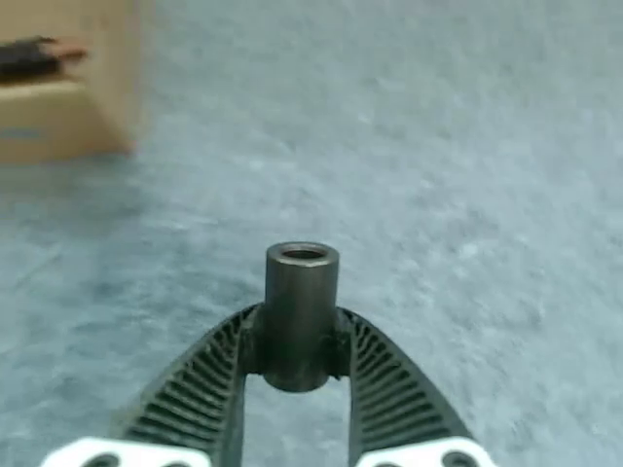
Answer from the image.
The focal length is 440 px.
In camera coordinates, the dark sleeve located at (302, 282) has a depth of 10.5 centimeters.
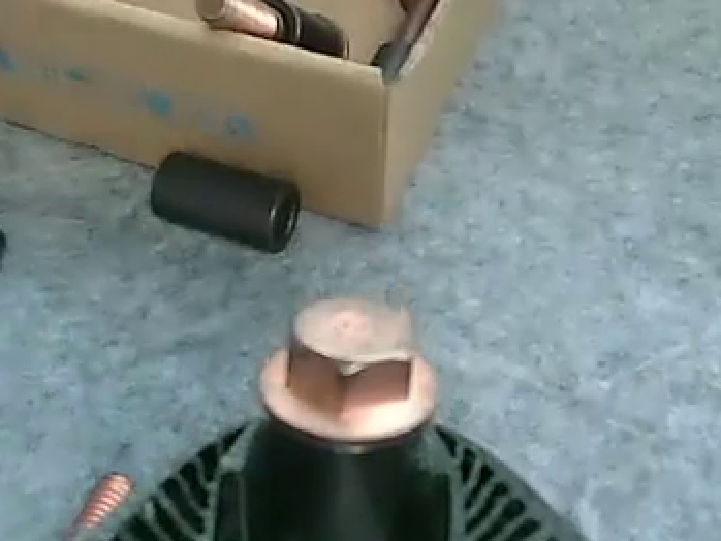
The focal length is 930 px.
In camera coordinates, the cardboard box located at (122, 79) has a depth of 23.2 centimeters.
